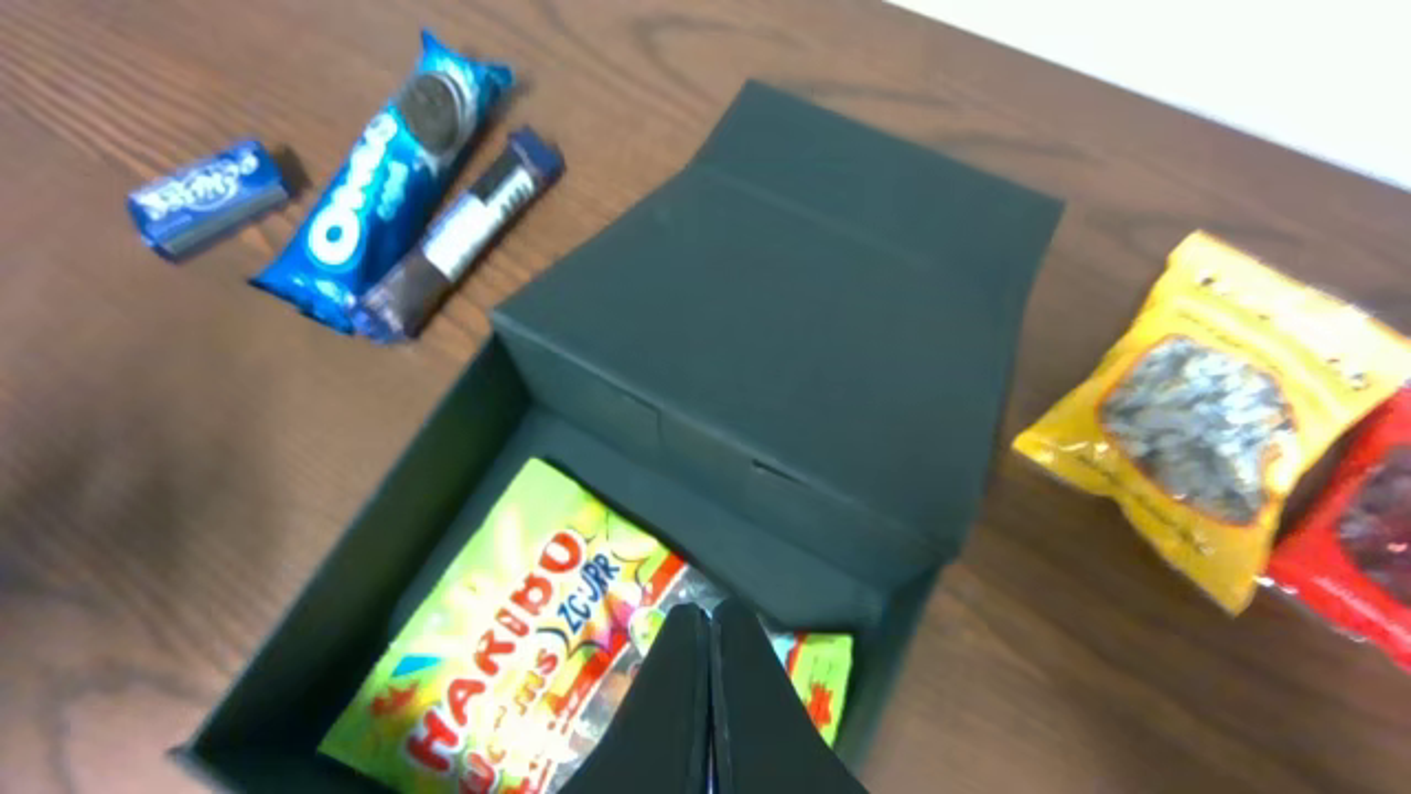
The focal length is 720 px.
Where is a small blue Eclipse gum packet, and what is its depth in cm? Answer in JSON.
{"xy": [188, 208], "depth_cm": 38.3}
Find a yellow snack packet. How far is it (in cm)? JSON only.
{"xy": [1251, 362], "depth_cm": 32.7}
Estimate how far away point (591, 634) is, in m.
0.296
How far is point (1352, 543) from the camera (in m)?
0.301
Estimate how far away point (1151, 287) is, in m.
0.381
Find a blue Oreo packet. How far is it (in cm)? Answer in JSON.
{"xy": [369, 217], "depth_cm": 36.3}
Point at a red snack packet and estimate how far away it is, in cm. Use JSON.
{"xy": [1339, 565], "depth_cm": 29.9}
